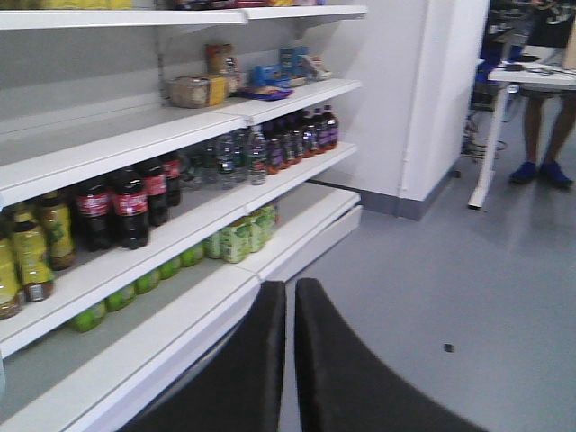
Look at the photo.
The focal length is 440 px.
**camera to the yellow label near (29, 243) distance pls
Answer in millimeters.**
Maybe 936 mm.

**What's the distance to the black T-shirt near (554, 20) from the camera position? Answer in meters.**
The depth is 2.532 m.

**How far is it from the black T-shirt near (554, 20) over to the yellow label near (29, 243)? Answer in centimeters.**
I get 282.9 cm.

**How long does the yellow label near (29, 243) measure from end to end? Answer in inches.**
My estimate is 4.4 in.

